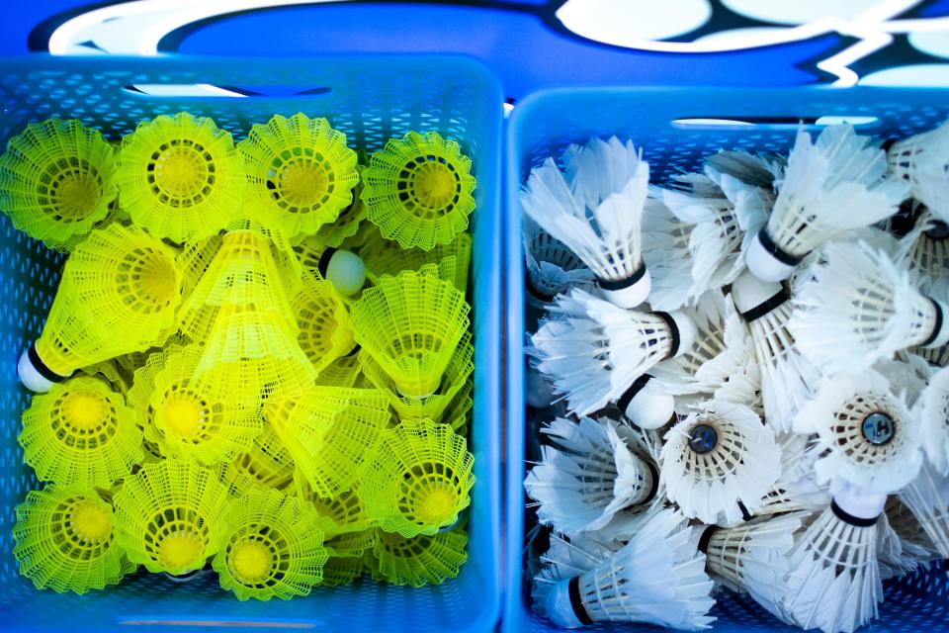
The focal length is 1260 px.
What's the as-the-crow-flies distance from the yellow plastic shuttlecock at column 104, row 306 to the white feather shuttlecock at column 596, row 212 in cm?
approx. 23.1 cm
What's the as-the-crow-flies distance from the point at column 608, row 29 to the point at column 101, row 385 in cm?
approx. 30.8 cm
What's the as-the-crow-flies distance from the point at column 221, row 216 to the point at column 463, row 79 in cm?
approx. 12.6 cm
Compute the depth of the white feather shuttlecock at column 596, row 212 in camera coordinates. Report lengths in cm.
approx. 53.7 cm
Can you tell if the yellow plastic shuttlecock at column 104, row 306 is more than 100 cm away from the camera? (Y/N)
N
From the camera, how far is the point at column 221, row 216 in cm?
approx. 56.7 cm
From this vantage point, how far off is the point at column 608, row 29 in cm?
approx. 64.9 cm
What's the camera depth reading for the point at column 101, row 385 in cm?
approx. 59.2 cm
